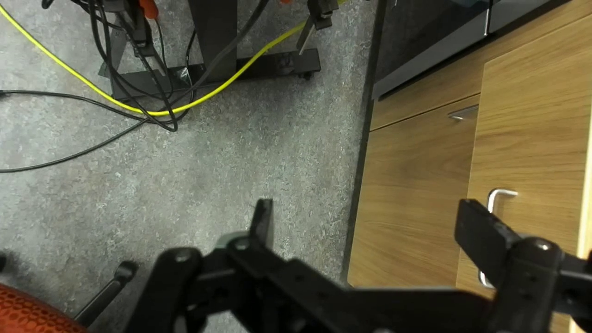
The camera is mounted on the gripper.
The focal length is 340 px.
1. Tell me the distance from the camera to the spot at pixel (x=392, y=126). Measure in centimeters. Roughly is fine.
84 centimetres
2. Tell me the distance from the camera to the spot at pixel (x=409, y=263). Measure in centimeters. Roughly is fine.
66 centimetres
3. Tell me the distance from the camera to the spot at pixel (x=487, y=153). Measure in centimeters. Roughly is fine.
42 centimetres
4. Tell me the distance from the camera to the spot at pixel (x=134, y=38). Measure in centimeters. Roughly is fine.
37 centimetres
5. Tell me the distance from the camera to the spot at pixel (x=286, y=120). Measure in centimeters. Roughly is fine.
107 centimetres
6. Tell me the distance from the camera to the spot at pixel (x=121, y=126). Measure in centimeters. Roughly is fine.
102 centimetres
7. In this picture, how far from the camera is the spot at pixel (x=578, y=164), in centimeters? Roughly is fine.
31 centimetres
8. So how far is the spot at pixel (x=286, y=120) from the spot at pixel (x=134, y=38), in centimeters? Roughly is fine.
71 centimetres
